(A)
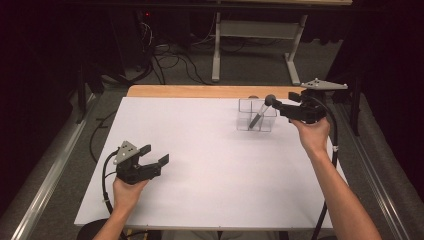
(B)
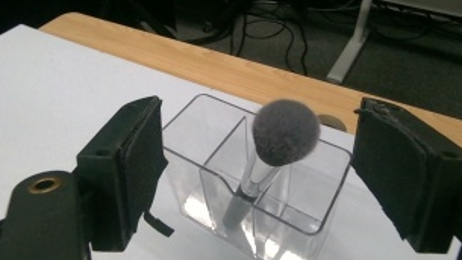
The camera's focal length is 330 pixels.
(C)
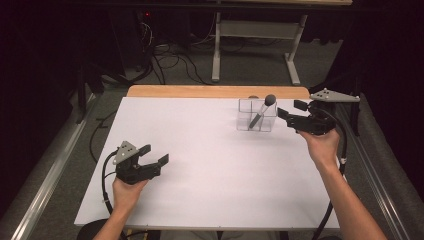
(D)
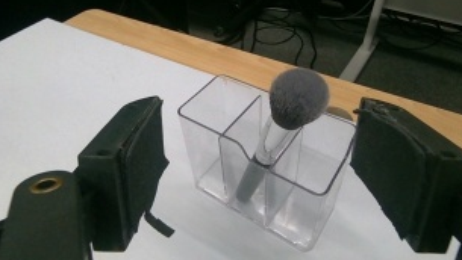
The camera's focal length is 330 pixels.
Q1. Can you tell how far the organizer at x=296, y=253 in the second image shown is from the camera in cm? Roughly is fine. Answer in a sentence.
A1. Measured from the camera, the organizer at x=296, y=253 in the second image shown is 22 cm away.

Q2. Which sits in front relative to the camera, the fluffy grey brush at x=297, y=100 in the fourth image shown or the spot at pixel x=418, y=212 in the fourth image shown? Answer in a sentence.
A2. Of the fluffy grey brush at x=297, y=100 in the fourth image shown and the spot at pixel x=418, y=212 in the fourth image shown, the shallower in depth is the spot at pixel x=418, y=212 in the fourth image shown.

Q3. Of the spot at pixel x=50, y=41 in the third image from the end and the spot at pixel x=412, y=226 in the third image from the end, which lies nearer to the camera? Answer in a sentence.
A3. Of the spot at pixel x=50, y=41 in the third image from the end and the spot at pixel x=412, y=226 in the third image from the end, the one in front from the camera's view is the spot at pixel x=412, y=226 in the third image from the end.

